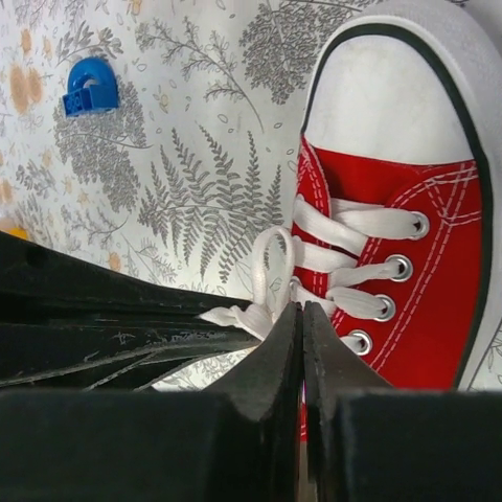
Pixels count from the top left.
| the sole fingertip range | 9.8cm |
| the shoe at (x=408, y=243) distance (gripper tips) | 4.2cm |
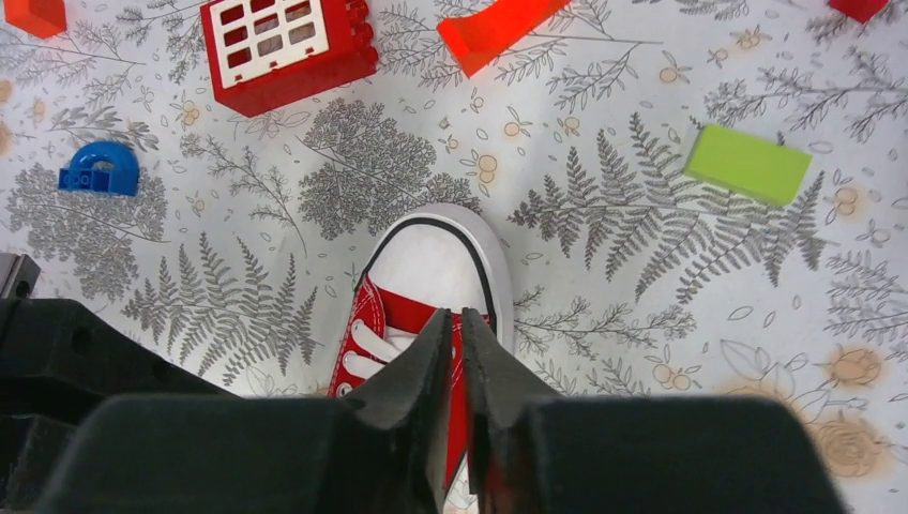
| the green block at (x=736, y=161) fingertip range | 17.5cm |
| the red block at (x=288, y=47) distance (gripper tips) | 21.1cm |
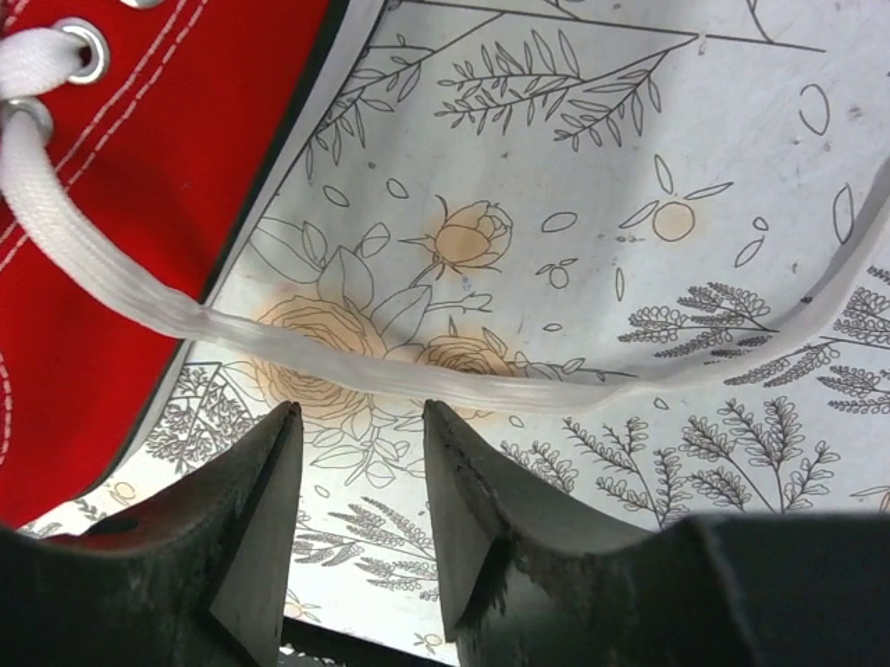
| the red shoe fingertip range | 7.7cm |
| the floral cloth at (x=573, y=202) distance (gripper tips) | 7.2cm |
